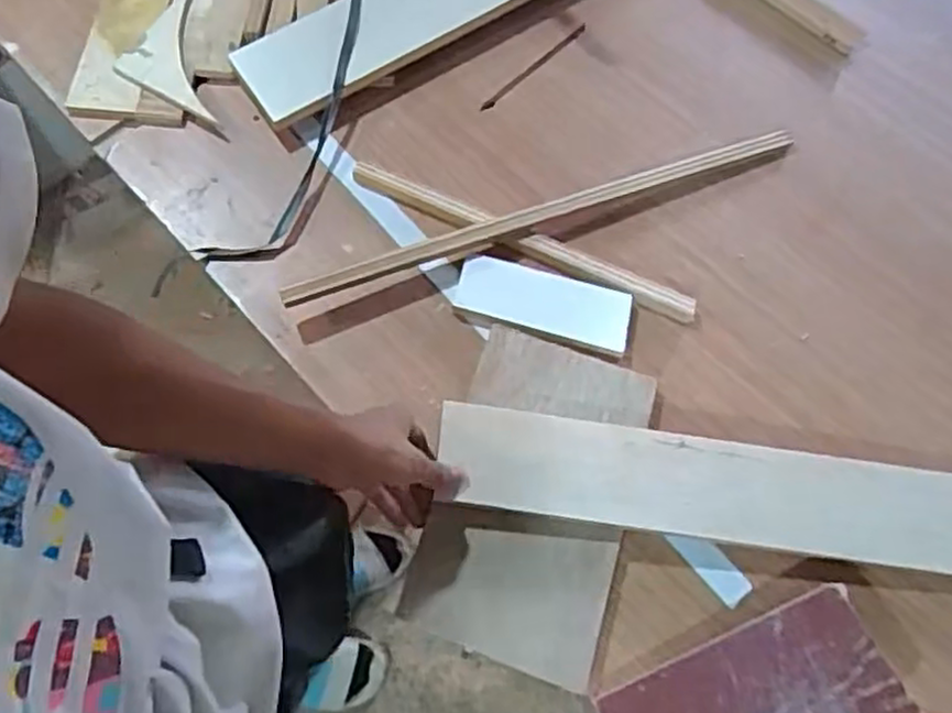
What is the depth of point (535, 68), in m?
0.877
